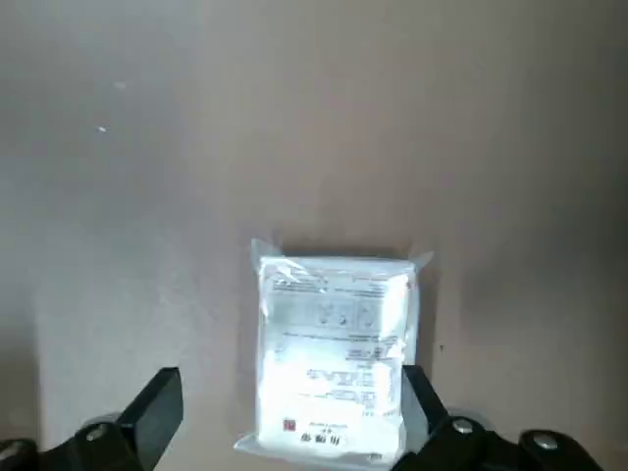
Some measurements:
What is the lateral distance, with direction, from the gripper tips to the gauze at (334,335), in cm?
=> Right 1.7 cm
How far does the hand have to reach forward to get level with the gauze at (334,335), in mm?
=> 23 mm
